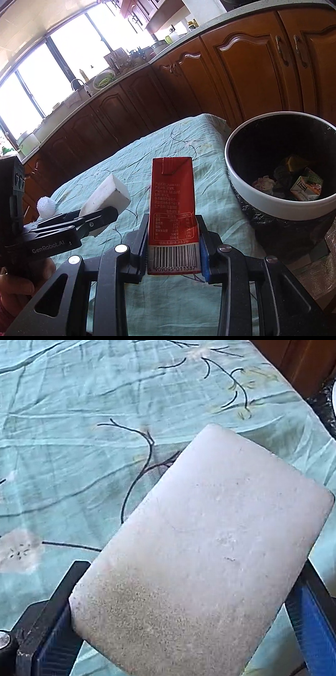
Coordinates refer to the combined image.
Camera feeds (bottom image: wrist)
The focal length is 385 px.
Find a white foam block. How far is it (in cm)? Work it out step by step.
Location: (206, 569)
Edges: (128, 518), (276, 614)
Apparent size = √((276 − 128)² + (614 − 518)²) = 176 px
Real size ≈ 4.8 cm
Depth = focal length × real size / apparent size = 385 × 4.8 / 176 = 10.5 cm
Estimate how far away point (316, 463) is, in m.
0.244
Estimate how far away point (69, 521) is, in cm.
19.2
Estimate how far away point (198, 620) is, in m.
0.090
